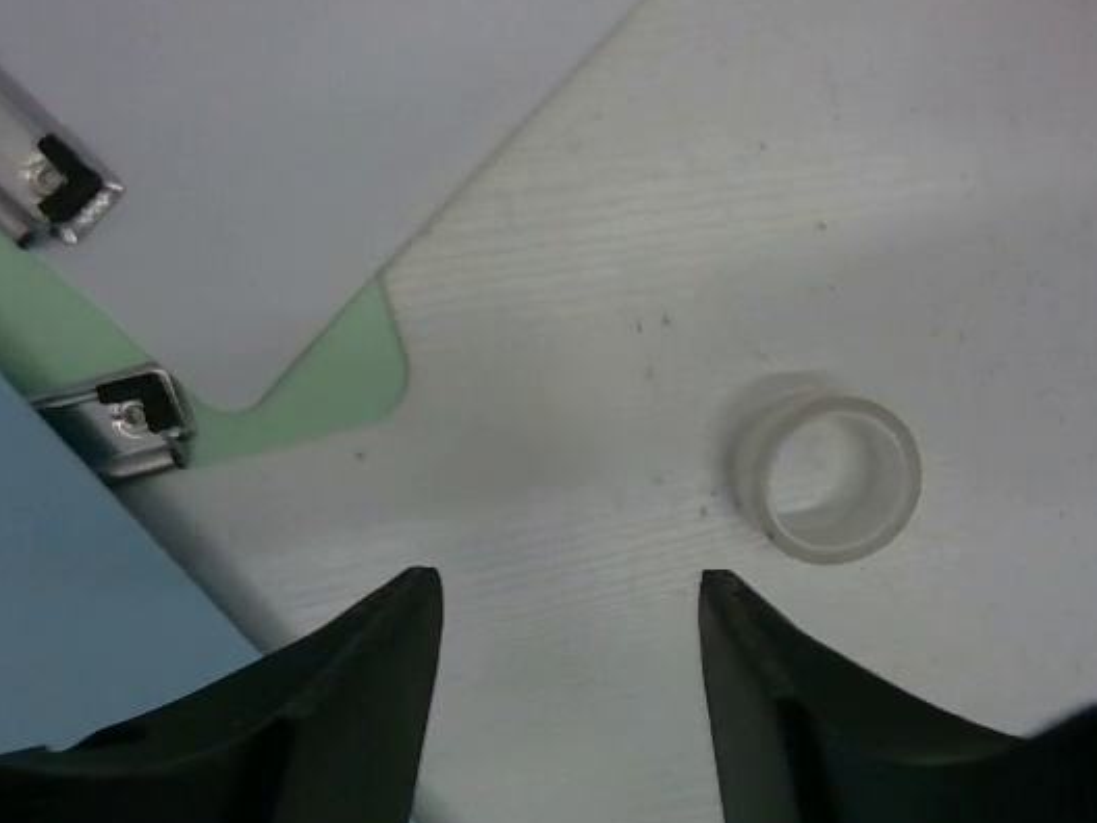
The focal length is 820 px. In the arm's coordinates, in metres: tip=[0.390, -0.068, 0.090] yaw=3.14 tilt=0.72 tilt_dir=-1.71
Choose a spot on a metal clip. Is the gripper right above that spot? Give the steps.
Metal clip: pixel (129, 425)
Going straight down, the gripper lands at: (544, 499)
Offset right in the picture ≈ -0.112 m
Offset up in the picture ≈ 0.024 m
Picture right, in the arm's axes = (cos(yaw), sin(yaw)) = (cos(3.14), sin(3.14)) = (-1.000, 0.002)
Picture up, in the arm's axes = (-sin(yaw), cos(yaw)) = (-0.002, -1.000)
Move = offset right × picture right + offset up × picture up = -0.112 × (-1.000, 0.002) + 0.024 × (-0.002, -1.000) = (0.112, -0.024) m
Goal = tip + move = (0.390, -0.068) + (0.112, -0.024) = (0.502, -0.092) m
Distance to move = √(0.112² + (-0.024)²) = 0.115 m
Lined up (within 0.02 m)? 0.115 ≥ 0.02, so no
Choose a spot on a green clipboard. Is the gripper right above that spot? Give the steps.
Green clipboard: pixel (23, 319)
Going straight down, the gripper lands at: (544, 499)
Offset right in the picture ≈ -0.136 m
Offset up in the picture ≈ 0.053 m
Picture right, in the arm's axes = (cos(yaw), sin(yaw)) = (cos(3.14), sin(3.14)) = (-1.000, 0.002)
Picture up, in the arm's axes = (-sin(yaw), cos(yaw)) = (-0.002, -1.000)
Move = offset right × picture right + offset up × picture up = -0.136 × (-1.000, 0.002) + 0.053 × (-0.002, -1.000) = (0.136, -0.053) m
Goal = tip + move = (0.390, -0.068) + (0.136, -0.053) = (0.526, -0.121) m
Distance to move = √(0.136² + (-0.053)²) = 0.146 m
Lined up (within 0.02 m)? 0.146 ≥ 0.02, so no
